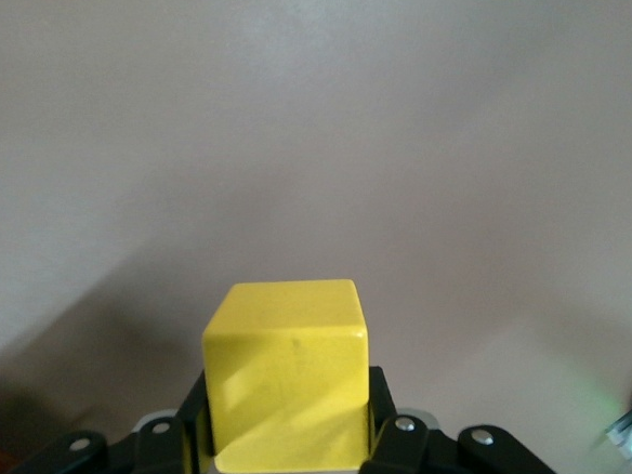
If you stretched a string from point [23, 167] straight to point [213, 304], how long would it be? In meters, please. 0.214 m
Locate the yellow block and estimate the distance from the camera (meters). [286, 377], 0.123 m
